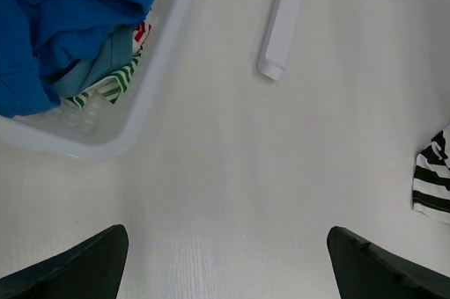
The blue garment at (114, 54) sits three hundred twelve millimetres from the camera.
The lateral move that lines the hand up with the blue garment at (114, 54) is one hundred nine millimetres to the left.
